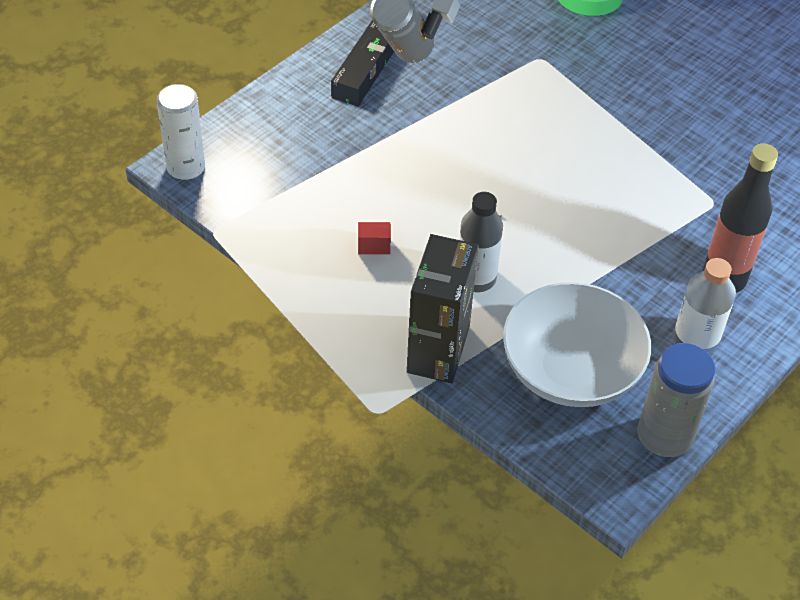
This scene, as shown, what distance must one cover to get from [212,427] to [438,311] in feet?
3.961

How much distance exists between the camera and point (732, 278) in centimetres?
179.8

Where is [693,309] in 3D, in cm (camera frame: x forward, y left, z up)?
(170.0, -35.6, -1.2)

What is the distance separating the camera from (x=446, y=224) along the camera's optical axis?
188.4 centimetres

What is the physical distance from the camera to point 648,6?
7.143ft

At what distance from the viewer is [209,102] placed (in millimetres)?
3292

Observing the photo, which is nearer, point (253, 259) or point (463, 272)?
point (463, 272)

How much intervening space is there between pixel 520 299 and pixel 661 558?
40.21 inches

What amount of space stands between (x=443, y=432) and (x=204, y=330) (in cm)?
54.2

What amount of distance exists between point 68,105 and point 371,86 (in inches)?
56.53

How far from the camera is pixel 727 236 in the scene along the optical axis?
1.747 meters

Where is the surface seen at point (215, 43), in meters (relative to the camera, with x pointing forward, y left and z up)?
(3.421, 0.450, 0.626)

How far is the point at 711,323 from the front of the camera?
67.16 inches

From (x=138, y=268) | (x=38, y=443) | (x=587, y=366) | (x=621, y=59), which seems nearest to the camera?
(x=587, y=366)

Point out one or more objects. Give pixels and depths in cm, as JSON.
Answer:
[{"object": "bottle", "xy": [745, 217], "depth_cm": 171.2}]

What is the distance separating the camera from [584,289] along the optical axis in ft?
5.770

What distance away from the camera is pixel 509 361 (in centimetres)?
168.3

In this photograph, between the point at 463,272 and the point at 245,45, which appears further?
the point at 245,45
